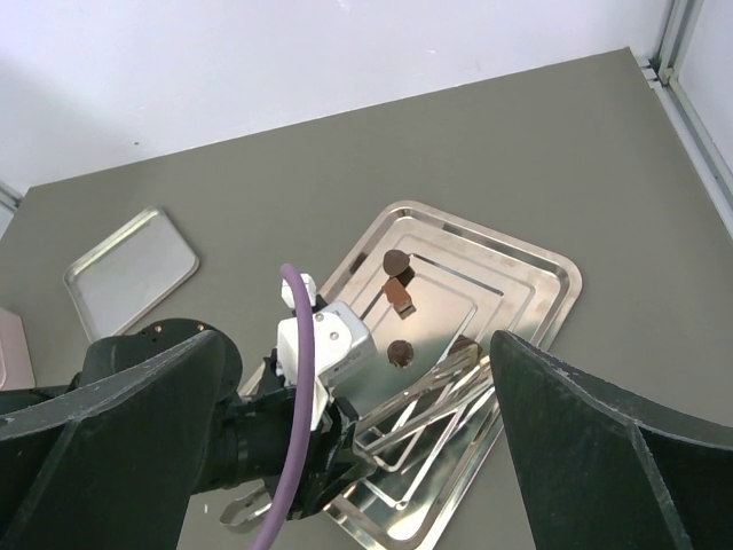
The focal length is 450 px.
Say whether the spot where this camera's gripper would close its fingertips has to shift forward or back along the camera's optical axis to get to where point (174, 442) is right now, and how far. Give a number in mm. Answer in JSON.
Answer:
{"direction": "back", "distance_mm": 39}

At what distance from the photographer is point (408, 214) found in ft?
1.910

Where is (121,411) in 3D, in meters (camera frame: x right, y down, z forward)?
(-0.047, 0.026, 0.086)

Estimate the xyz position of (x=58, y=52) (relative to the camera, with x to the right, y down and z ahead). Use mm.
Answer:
(-456, -337, 658)

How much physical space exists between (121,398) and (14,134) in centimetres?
95.2

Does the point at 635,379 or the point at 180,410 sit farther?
the point at 635,379

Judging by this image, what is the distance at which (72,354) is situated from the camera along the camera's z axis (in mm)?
625

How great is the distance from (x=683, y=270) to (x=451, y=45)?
431 millimetres

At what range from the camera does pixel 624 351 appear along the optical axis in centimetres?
42.3

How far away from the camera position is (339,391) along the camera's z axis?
48.5 centimetres

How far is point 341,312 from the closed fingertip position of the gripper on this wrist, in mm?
138

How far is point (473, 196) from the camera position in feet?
1.874

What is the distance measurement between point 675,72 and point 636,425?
742 millimetres

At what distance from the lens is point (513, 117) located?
624mm

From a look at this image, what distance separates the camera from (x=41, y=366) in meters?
0.630

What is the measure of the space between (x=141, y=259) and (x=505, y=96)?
60.0cm

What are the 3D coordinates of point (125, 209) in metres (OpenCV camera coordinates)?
(-0.417, -0.121, 0.770)

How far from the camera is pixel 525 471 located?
0.120 meters

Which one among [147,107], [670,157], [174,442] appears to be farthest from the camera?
[147,107]

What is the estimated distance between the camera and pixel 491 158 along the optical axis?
596 mm

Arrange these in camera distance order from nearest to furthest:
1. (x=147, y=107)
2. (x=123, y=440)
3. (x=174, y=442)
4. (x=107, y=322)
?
1. (x=123, y=440)
2. (x=174, y=442)
3. (x=107, y=322)
4. (x=147, y=107)

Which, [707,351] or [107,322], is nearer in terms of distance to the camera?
[707,351]

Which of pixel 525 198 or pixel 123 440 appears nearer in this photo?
pixel 123 440

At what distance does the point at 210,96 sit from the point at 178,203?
0.591ft

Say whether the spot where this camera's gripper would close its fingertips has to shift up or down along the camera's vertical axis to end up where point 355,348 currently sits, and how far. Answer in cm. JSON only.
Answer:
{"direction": "down", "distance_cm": 2.2}

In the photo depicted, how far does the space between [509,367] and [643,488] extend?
6.2 centimetres

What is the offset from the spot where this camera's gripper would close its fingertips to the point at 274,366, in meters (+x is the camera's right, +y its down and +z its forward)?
(-0.063, 0.043, 0.177)
